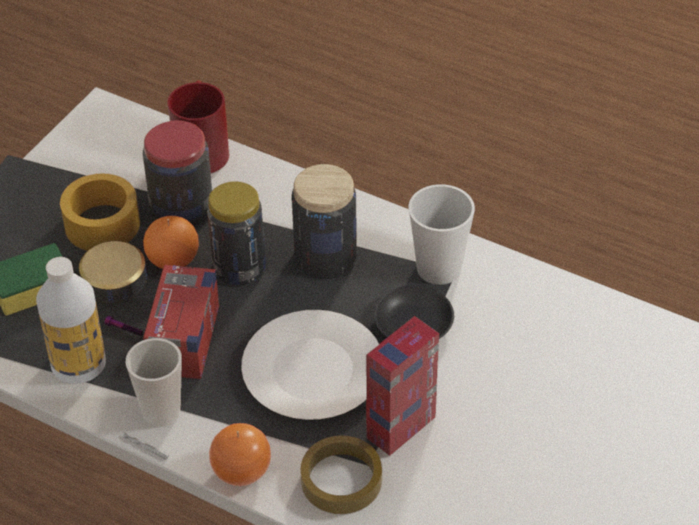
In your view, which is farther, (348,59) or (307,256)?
(348,59)

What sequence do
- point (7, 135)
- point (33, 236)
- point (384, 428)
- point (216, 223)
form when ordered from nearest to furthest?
point (384, 428), point (216, 223), point (33, 236), point (7, 135)

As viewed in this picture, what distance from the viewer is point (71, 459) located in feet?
9.873

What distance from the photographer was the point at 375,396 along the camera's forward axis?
6.326 feet

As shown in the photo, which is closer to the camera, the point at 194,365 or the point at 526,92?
the point at 194,365

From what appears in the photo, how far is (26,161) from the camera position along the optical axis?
234.4 centimetres

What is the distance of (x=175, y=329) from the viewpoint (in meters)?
2.033

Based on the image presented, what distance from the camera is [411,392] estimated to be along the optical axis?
193.8cm

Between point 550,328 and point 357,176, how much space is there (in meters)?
1.428

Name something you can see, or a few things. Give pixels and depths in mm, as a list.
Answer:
- bowl [411,305]: 2143 mm

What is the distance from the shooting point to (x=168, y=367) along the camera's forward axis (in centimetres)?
200.9

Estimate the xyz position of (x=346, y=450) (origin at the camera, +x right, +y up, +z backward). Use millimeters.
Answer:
(-4, -224, -1982)

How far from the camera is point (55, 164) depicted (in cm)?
234.0

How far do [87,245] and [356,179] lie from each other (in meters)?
1.341

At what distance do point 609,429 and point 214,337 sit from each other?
50.8 centimetres

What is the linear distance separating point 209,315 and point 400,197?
4.643 feet

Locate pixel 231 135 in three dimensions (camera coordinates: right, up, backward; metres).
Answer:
(-0.254, 0.274, -3.597)

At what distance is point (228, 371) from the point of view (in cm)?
207.8
